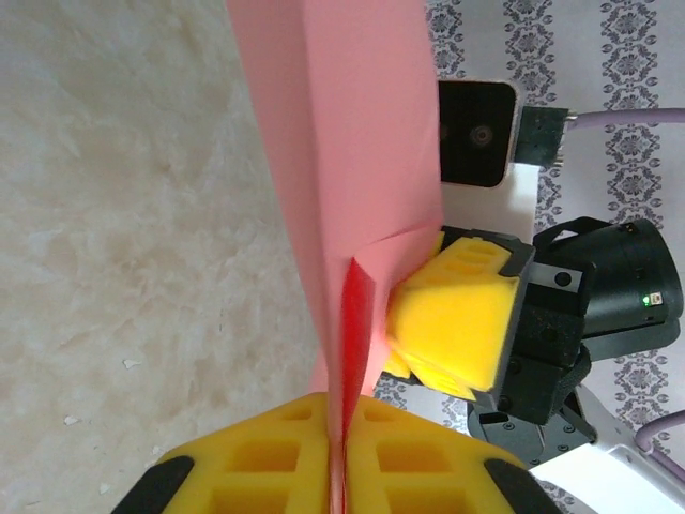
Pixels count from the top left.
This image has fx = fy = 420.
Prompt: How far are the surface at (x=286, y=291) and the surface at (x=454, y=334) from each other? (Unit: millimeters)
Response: 448

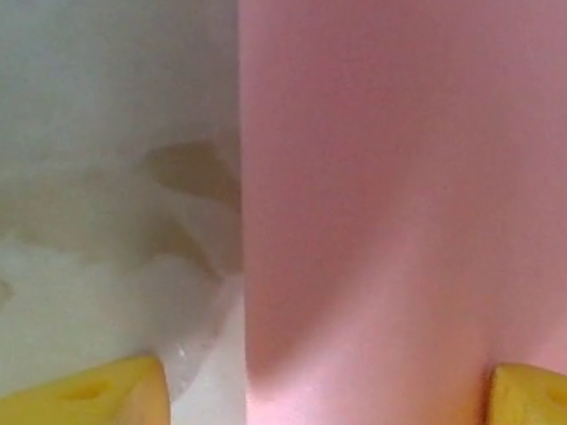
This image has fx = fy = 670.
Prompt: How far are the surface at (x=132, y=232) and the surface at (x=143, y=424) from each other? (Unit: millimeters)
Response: 24

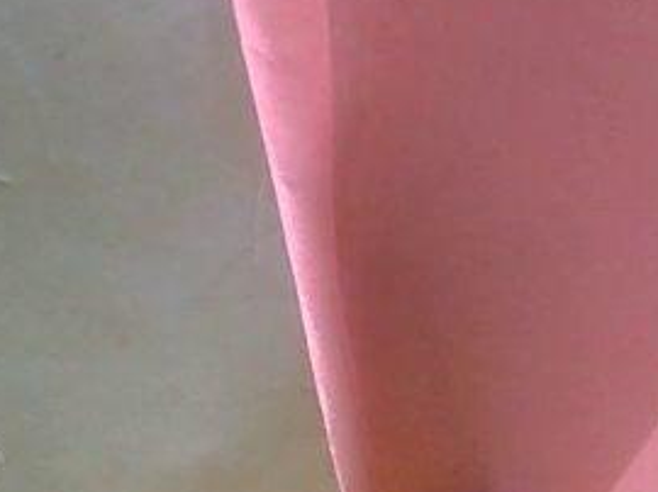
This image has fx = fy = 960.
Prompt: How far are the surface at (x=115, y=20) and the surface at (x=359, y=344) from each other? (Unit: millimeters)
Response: 32

